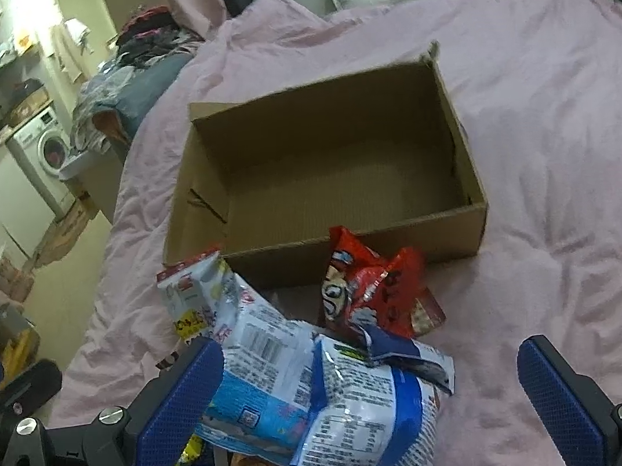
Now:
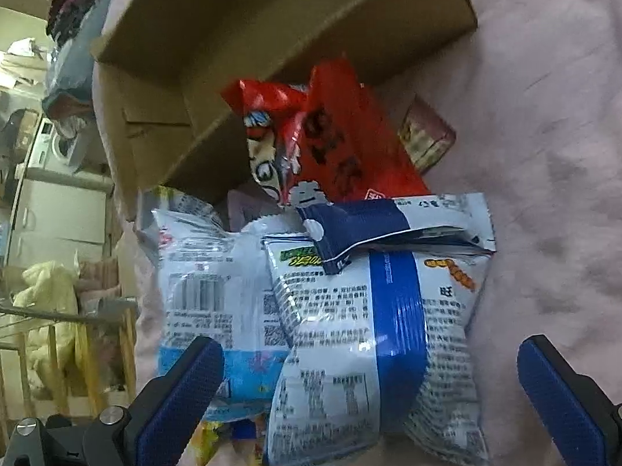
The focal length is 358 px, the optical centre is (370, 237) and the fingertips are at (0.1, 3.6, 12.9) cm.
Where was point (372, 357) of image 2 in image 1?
[393, 416]
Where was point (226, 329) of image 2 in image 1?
[271, 378]
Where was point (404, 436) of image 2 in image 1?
out of view
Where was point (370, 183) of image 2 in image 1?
[397, 327]
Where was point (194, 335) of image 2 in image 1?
[249, 371]
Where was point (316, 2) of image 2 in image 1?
[370, 190]
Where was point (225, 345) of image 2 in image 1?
[266, 389]
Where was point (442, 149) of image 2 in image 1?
[433, 325]
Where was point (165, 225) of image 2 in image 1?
[246, 288]
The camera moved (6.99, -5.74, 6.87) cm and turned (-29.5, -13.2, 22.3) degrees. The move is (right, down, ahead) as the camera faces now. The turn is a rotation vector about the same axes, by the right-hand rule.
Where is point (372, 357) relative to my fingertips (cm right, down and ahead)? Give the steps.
Same point in image 1: (393, 416)
Lens distortion: too large to triangulate
Depth by eye ≈ 11.9 cm
Right of the camera = (x − centre x) × depth ÷ focal length = (372 − 370) × 11.9 ÷ 358 = 0.1 cm
Down from the camera = (y − centre y) × depth ÷ focal length = (357 − 237) × 11.9 ÷ 358 = 4.0 cm
From the fingertips = (right, down, depth) − fingertips = (0.1, 4.0, 11.9) − (0.1, 3.6, 12.9) = (0.0, 0.4, -1.0) cm
Between the fingers? yes
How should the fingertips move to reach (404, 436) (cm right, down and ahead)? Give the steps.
Same point in image 1: out of view, so can't triangulate
Depth by eye ≈ 15.8 cm
Right of the camera ≈ 1.7 cm
Down from the camera ≈ 9.9 cm
From the fingertips = (right, down, depth) − fingertips = (1.7, 9.9, 15.8) − (0.1, 3.6, 12.9) = (1.6, 6.3, 2.9) cm
Between the fingers? no
